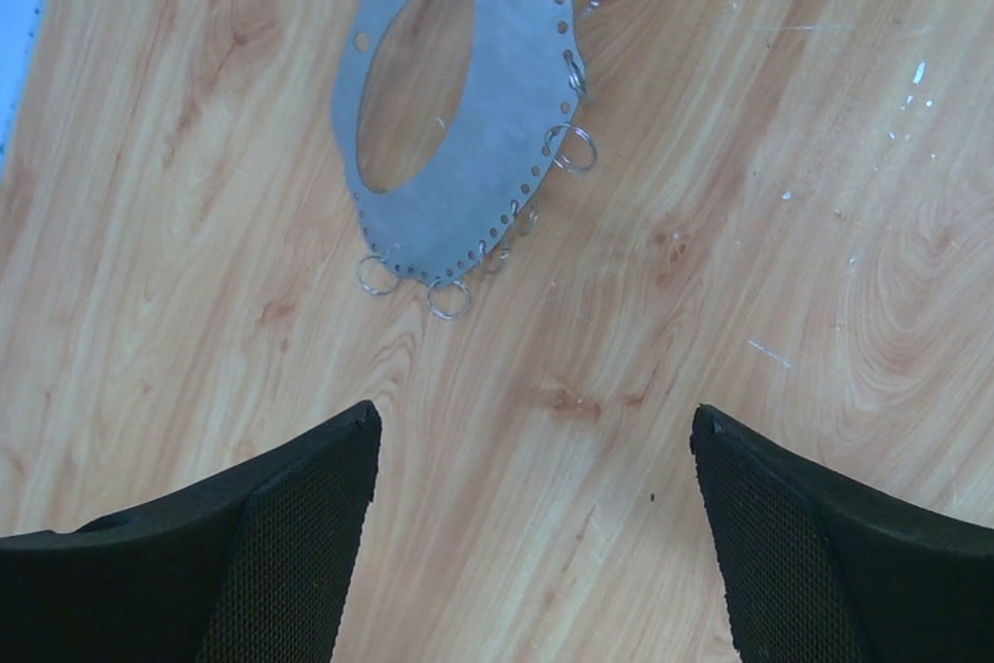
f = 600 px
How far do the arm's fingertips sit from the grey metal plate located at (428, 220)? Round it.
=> Something like 7 inches.
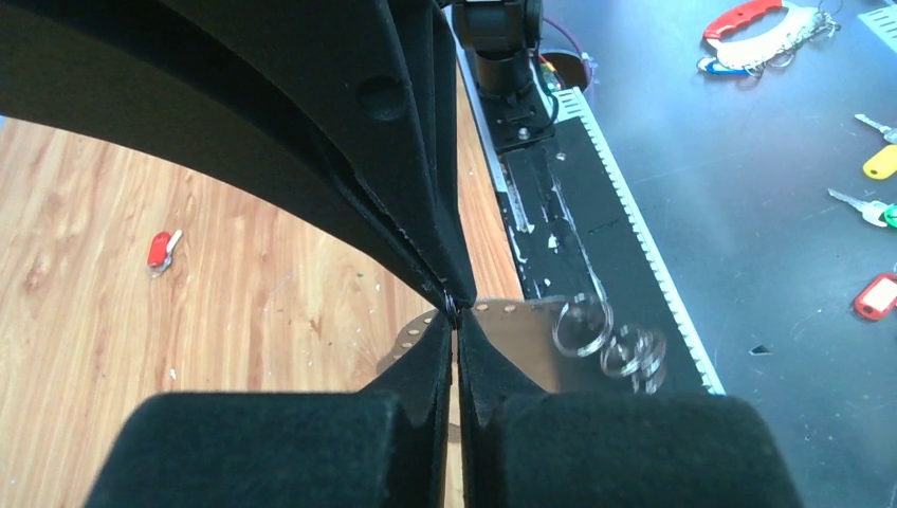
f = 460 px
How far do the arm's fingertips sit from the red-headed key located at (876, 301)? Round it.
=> Something like 16 inches.
